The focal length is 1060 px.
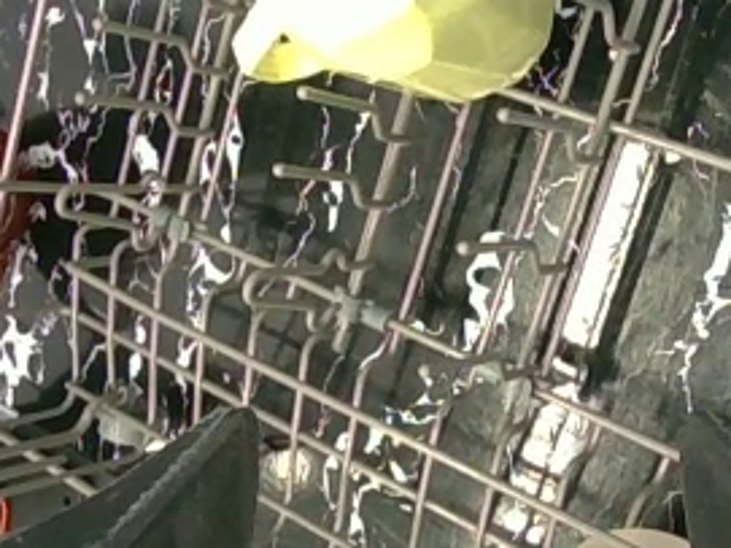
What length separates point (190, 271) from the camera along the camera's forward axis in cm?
56.5

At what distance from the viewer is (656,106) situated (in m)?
0.420

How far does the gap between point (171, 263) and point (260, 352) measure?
0.240 ft

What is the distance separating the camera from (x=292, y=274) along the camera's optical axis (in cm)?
51.3

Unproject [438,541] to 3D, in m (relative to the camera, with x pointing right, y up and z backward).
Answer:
(0.034, -0.124, -0.488)

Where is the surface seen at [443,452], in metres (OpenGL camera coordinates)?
(0.033, -0.074, -0.437)

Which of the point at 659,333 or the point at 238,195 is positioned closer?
the point at 659,333

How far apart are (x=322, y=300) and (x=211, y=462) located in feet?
1.301

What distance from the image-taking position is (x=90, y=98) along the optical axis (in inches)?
22.59

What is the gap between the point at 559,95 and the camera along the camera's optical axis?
441mm

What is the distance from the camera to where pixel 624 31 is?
16.79 inches

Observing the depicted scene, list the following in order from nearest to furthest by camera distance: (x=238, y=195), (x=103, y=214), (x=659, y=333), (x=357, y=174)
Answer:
(x=659, y=333), (x=357, y=174), (x=238, y=195), (x=103, y=214)

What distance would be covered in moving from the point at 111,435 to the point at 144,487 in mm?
509

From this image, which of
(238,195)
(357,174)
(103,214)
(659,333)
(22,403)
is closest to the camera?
(659,333)

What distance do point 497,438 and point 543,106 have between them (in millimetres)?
150

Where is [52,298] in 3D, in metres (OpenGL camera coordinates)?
(-0.177, -0.014, -0.625)

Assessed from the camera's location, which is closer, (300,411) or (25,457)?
(300,411)

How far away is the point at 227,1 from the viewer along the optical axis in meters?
0.534

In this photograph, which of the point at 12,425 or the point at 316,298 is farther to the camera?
the point at 12,425

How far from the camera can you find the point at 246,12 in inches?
20.73

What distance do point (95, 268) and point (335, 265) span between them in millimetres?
166

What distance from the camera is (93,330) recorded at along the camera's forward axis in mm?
609

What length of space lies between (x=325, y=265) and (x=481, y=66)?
0.534 ft
